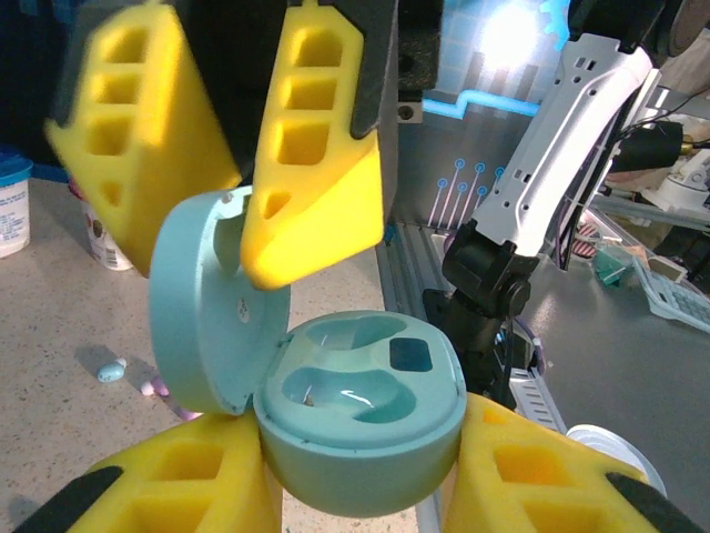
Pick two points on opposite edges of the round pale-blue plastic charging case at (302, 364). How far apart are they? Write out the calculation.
Physical size ≈ 5.9 cm
Edges: (154, 252), (447, 474)
Size in the image = √((447 − 154)² + (474 − 252)²) = 368 px
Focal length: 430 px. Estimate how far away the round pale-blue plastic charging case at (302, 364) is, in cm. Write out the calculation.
Depth = focal length × physical size / size in the image = 430 × 5.9 / 368 = 6.9 cm
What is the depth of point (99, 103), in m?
0.097
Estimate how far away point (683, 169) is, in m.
1.143
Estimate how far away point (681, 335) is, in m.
0.651
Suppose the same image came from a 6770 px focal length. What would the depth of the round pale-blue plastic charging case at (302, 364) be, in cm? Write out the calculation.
Depth = focal length × physical size / size in the image = 6770 × 5.9 / 368 = 108.5 cm
